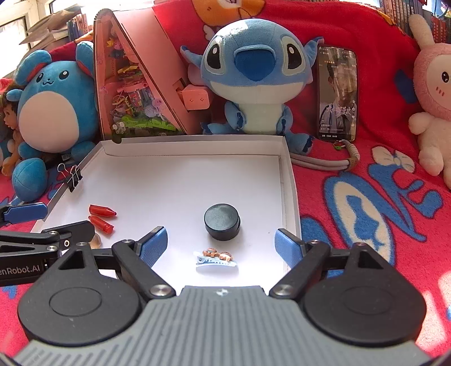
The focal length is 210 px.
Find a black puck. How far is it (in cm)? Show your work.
Location: (221, 219)
Edges: (222, 203), (222, 240)
Size in pixels = 240 − 203 = 37 px
Real size ≈ 3.7 cm
Distance = focal length × real size / size in pixels = 210 × 3.7 / 37 = 21.0 cm
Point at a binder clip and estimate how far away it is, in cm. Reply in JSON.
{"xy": [72, 176], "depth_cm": 24.8}
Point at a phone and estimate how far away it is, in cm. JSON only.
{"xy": [337, 64], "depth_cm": 26.9}
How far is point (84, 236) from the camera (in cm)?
14.6
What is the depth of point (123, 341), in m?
0.033
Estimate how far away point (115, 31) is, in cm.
20.4
